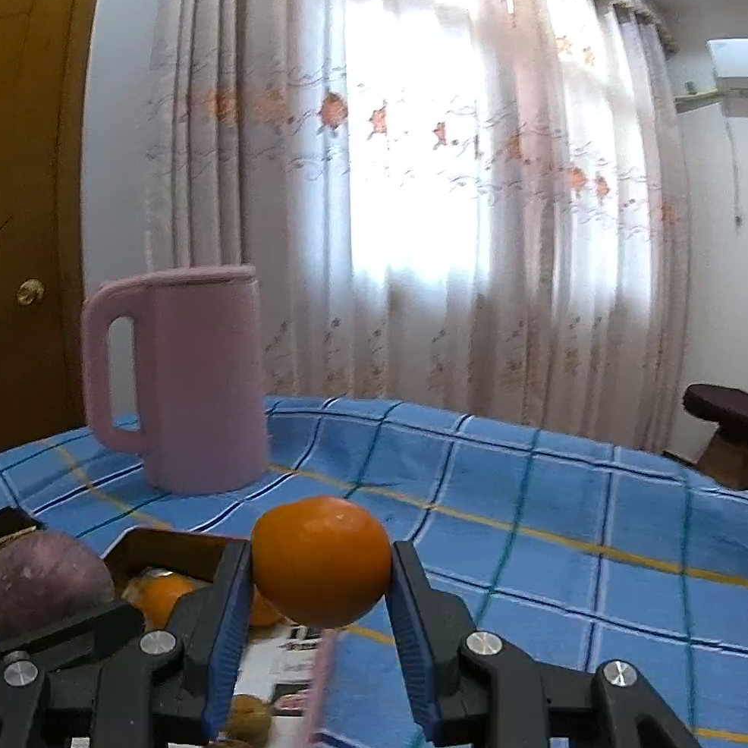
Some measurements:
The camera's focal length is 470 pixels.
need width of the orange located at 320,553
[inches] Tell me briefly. Looks like 1.3 inches.
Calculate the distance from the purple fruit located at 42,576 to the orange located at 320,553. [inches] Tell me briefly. I'd say 3.5 inches.
